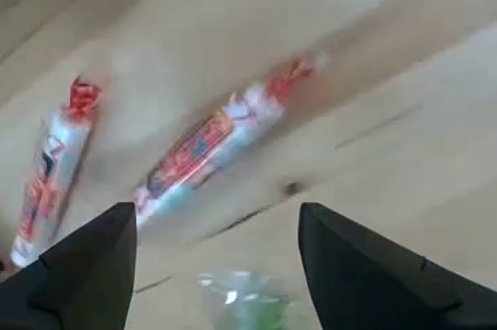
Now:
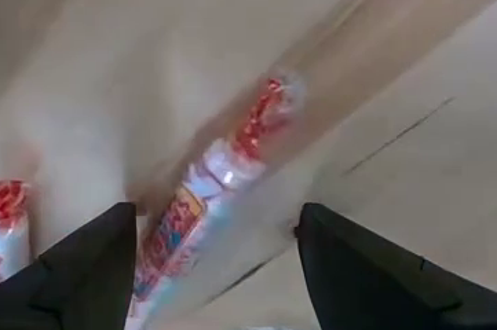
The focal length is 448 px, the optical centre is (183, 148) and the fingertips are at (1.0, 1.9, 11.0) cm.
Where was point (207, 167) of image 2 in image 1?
[244, 96]
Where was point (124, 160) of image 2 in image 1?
[181, 90]
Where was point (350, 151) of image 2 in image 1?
[346, 128]
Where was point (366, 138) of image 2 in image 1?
[360, 117]
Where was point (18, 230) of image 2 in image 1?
[85, 127]
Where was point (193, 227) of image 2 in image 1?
[217, 142]
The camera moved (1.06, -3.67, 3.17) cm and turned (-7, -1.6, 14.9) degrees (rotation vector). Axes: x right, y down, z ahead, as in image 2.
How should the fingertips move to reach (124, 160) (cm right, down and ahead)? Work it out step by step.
In image 1: (181, 90)
Lens distortion: small
With the camera's turn undone = (181, 90) rotated by (7, 1.6, -14.9) degrees = (171, 35)
Disparity in y = 35 - 160 = -125 px
Pixels from centre = 35 - 148 = -113 px
Depth = (focal length * move down - pixels from centre * move ahead) / disparity = (448 * (-3.67) - (-113) * 3.17) / (-125) = (-1644.16 - (-358.21)) / (-125) = -1285.95 / (-125) = 10.3 cm
Right of the camera = (x - centre x) * depth / focal length = (124 - 183) * 10.3 / 448 = -1.4 cm
Down from the camera = (y - centre y) * depth / focal length = (160 - 148) * 10.3 / 448 = 0.3 cm
From the fingertips = (right, down, depth) - fingertips = (-1.4, 0.3, 10.3) - (1.0, 1.9, 11.0) = (-2.4, -1.6, -0.7) cm
Would the fingertips close on that exact spot? no
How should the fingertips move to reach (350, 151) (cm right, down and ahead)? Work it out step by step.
In image 1: (346, 128)
Lens distortion: small
With the camera's turn undone = (346, 128) rotated by (7, 1.6, -14.9) degrees = (345, 28)
Disparity in y = 28 - 151 = -123 px
Pixels from centre = 28 - 148 = -120 px
Depth = (focal length * move down - pixels from centre * move ahead) / disparity = (448 * (-3.67) - (-120) * 3.17) / (-123) = (-1644.16 - (-380.4)) / (-123) = -1263.76 / (-123) = 10.3 cm
Right of the camera = (x - centre x) * depth / focal length = (350 - 183) * 10.3 / 448 = 3.8 cm
Down from the camera = (y - centre y) * depth / focal length = (151 - 148) * 10.3 / 448 = 0.1 cm
From the fingertips = (right, down, depth) - fingertips = (3.8, 0.1, 10.3) - (1.0, 1.9, 11.0) = (2.8, -1.8, -0.7) cm
Would the fingertips close on that exact spot? no
